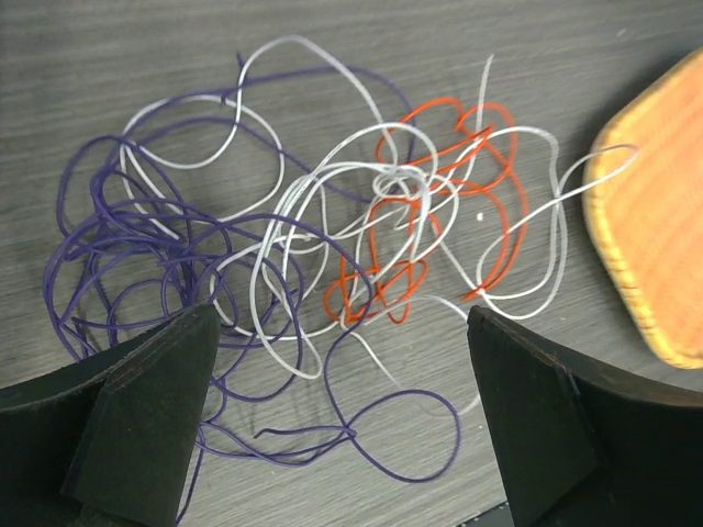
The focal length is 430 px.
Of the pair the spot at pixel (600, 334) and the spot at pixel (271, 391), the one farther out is the spot at pixel (600, 334).
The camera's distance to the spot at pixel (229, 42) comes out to 0.215m.
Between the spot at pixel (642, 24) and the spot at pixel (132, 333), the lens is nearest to the spot at pixel (132, 333).
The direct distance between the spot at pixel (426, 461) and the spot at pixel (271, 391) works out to 0.109m.
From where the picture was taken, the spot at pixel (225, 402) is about 0.222m away.
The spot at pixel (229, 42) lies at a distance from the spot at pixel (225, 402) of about 0.183m.
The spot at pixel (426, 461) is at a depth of 0.264m.
